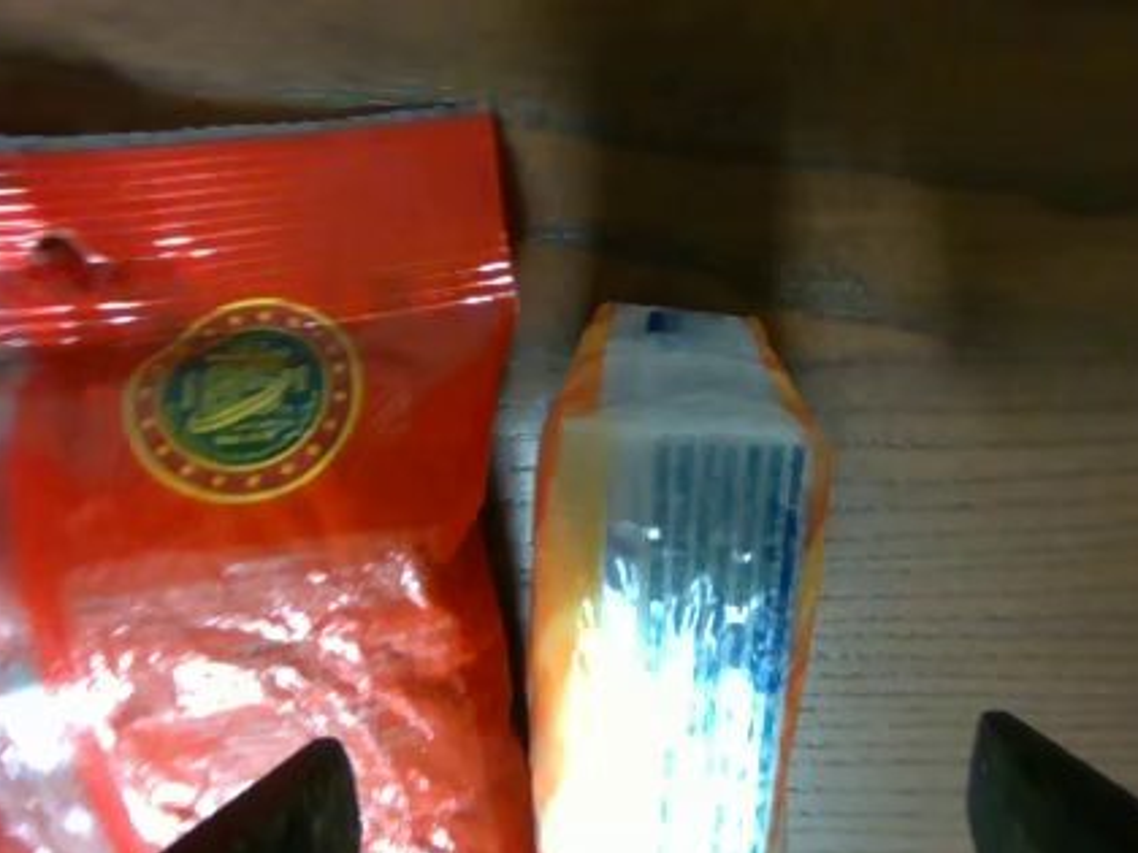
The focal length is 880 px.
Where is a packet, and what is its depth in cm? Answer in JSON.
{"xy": [684, 477], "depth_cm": 8.4}
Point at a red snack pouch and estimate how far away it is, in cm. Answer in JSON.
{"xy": [136, 475], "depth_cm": 11.0}
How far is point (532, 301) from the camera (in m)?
0.13
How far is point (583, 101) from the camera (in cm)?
11.9
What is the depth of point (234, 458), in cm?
11.1
